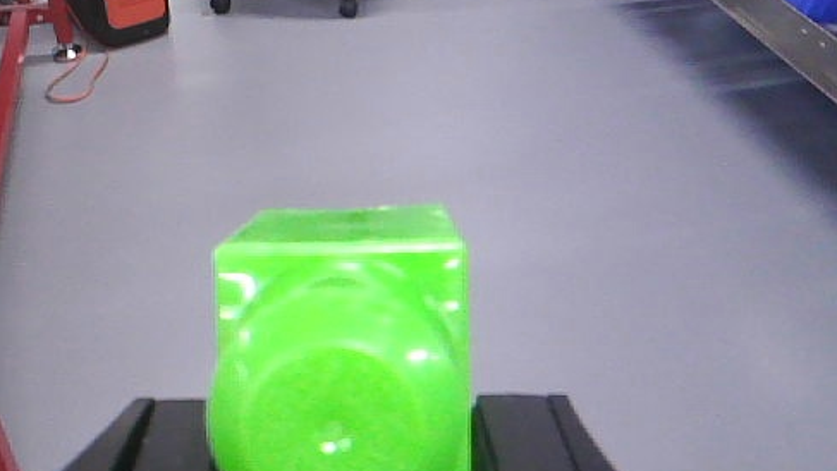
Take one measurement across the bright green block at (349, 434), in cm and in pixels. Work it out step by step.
Real size ≈ 2.8 cm
Endpoints: (210, 434), (468, 434)
Apparent size = 468 - 210 = 258 px
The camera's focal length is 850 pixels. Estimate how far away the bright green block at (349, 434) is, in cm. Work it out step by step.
Depth = focal length · real size / apparent size = 850 · 2.8 / 258 = 9.2 cm
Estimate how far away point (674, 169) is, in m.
1.96
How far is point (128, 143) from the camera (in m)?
2.00
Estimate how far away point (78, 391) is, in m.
1.46
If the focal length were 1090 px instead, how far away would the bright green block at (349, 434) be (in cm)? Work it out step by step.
Depth = focal length · real size / apparent size = 1090 · 2.8 / 258 = 11.8 cm
